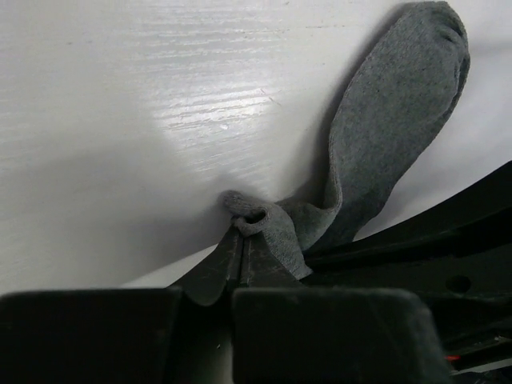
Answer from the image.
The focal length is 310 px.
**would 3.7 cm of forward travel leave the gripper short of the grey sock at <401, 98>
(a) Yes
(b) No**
a

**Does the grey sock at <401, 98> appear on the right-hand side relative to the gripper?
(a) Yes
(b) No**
a

